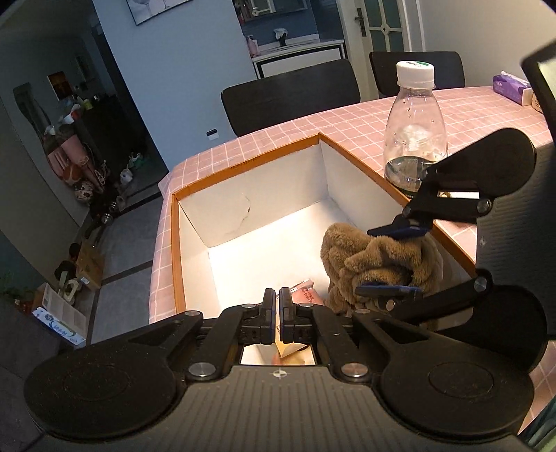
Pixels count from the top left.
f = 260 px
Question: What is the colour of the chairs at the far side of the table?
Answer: Black

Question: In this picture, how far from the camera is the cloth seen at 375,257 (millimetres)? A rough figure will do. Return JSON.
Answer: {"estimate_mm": 156}

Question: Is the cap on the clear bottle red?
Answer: No, the cap is white.

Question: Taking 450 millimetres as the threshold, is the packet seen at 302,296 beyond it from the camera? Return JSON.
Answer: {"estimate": false}

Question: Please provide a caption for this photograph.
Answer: A black robotic gripper holds a soft, fuzzy item inside an open box on a table.

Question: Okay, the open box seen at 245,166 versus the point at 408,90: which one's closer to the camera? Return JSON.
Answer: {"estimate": "point at 408,90"}

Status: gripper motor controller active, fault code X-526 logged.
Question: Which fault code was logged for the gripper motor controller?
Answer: X-526

